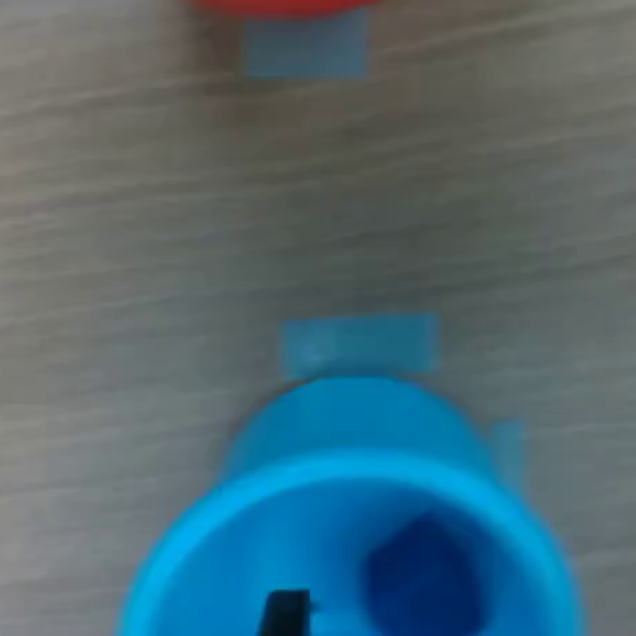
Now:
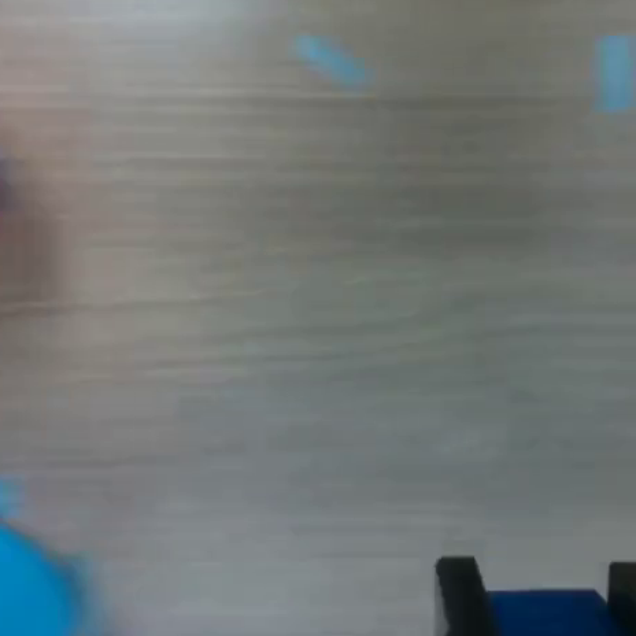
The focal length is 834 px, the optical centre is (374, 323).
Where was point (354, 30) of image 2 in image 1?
out of view
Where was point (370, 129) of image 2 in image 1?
out of view
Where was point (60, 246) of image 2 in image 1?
out of view
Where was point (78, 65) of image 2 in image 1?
out of view
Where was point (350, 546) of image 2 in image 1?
out of view
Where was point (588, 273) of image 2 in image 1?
out of view
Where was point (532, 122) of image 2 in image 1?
out of view
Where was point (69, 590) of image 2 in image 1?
[508, 465]
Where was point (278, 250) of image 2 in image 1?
out of view
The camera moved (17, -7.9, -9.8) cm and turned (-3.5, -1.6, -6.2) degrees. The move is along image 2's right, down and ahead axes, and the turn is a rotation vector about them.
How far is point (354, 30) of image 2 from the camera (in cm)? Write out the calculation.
Match in image 1: out of view, so can't triangulate
Depth by eye ≈ 27.3 cm
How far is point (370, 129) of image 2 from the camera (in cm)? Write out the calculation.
Match in image 1: out of view, so can't triangulate
Depth by eye ≈ 28.4 cm
